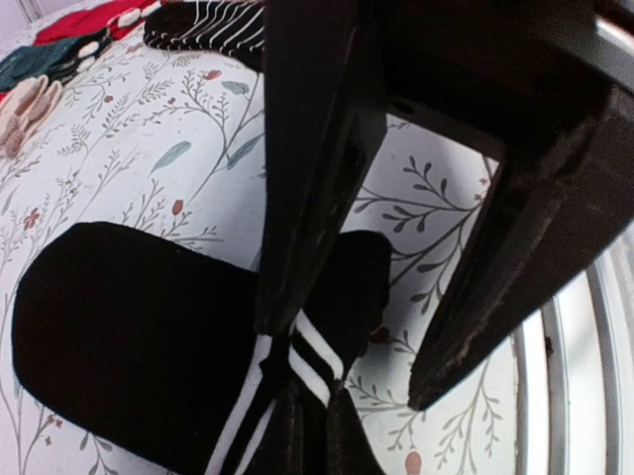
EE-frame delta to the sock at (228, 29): left 6.5 cm, up 13.2 cm, forward 19.6 cm
